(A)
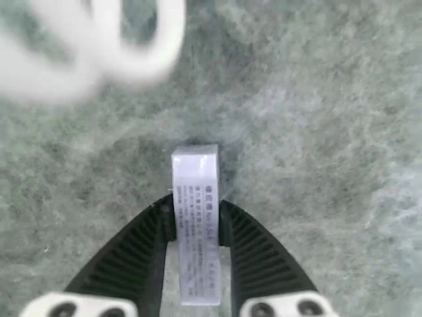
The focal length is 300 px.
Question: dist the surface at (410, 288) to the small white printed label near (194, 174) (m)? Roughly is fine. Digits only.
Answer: 0.13

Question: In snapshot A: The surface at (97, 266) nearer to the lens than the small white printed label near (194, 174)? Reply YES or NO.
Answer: YES

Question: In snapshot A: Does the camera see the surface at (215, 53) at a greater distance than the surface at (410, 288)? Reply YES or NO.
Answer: NO

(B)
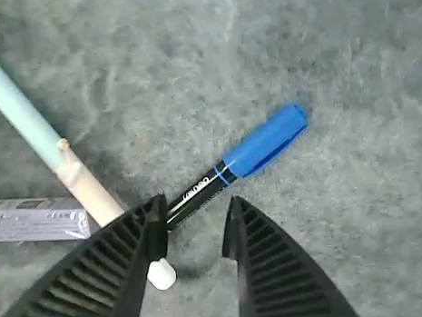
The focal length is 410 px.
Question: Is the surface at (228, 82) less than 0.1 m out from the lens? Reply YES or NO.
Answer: NO

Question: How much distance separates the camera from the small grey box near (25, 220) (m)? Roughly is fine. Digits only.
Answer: 0.19

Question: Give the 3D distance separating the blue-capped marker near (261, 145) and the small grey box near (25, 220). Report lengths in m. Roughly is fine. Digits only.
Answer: 0.11

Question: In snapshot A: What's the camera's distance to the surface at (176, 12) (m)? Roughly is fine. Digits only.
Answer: 0.11

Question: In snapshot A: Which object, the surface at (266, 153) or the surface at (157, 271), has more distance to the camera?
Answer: surface at (266, 153)

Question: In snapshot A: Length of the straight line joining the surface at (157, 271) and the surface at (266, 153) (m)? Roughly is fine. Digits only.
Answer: 0.06

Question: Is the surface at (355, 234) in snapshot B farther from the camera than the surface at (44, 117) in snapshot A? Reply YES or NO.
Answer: YES

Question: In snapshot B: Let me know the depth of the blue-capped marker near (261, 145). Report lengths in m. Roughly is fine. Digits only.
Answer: 0.18

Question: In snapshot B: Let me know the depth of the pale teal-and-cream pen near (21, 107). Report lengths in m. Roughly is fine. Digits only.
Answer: 0.19

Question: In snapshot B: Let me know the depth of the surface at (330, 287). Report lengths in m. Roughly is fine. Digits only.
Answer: 0.09

